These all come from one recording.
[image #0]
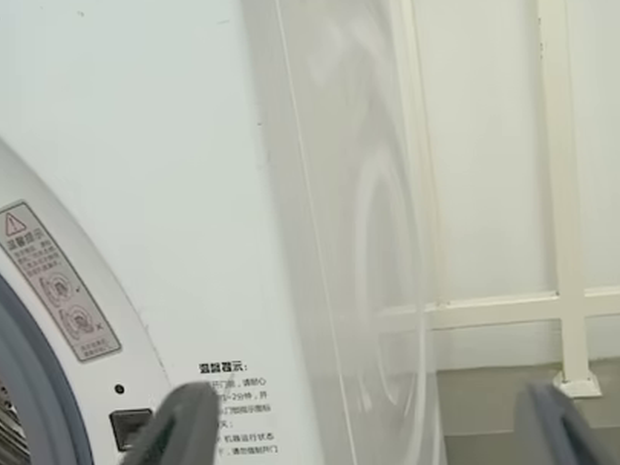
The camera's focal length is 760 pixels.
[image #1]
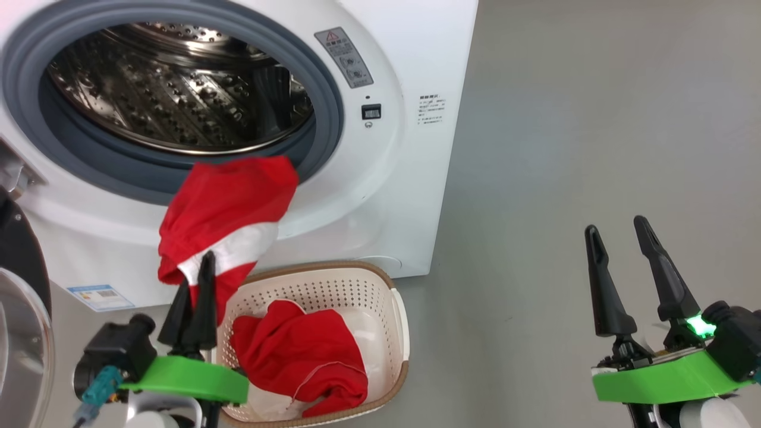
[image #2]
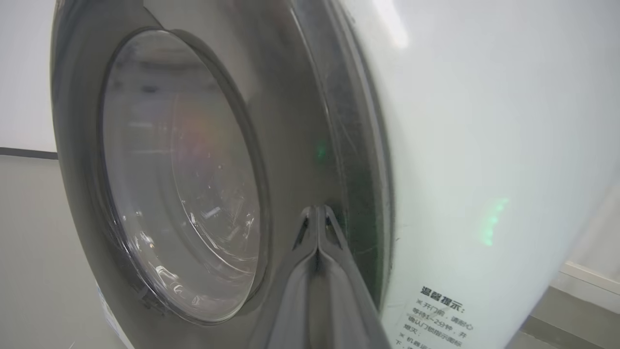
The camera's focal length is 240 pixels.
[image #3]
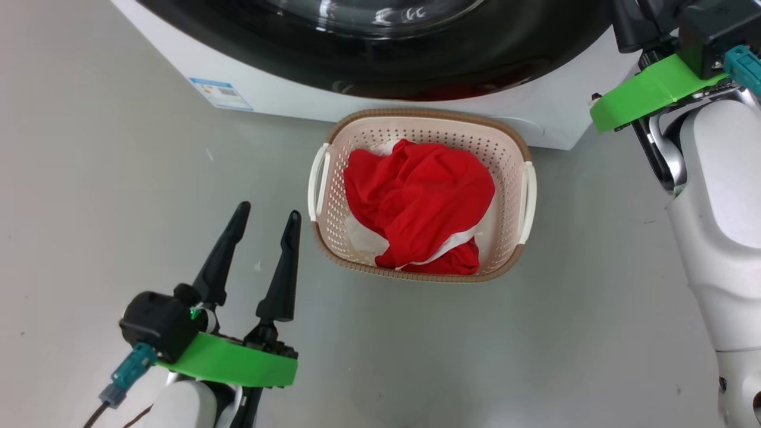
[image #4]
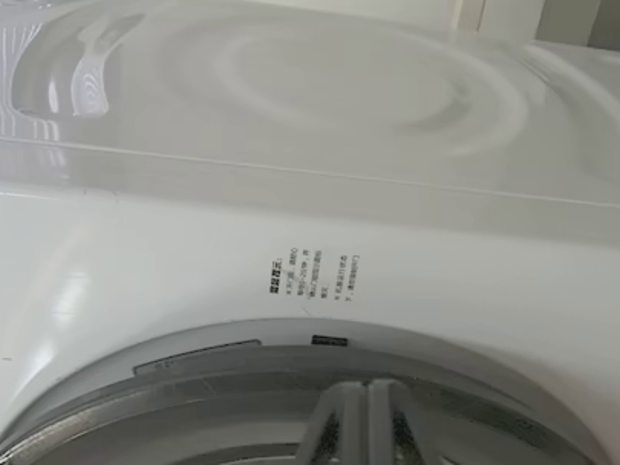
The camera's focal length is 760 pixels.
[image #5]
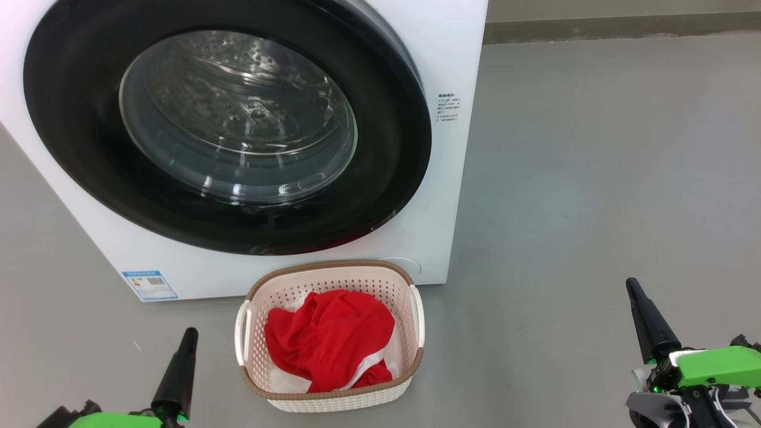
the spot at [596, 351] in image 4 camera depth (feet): 1.4
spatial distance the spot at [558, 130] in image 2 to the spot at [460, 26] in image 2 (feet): 0.2
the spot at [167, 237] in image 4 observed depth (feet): 1.4
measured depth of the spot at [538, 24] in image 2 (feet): 0.3
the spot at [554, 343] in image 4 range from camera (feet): 1.4
